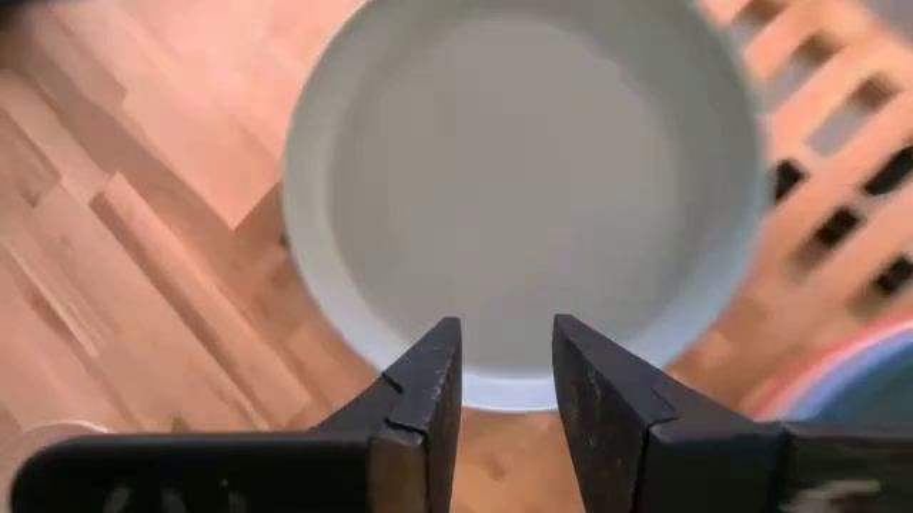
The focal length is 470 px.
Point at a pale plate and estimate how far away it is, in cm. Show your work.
Position in the image: (524, 177)
Endpoints: (284, 205), (762, 205)
Size in pixels = 762 − 284 = 478 px
Actual size ≈ 18.8 cm
Depth = focal length × actual size / size in pixels = 470 × 18.8 / 478 = 18.5 cm
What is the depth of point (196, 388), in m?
0.398
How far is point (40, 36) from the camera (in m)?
0.447
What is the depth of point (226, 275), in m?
0.401
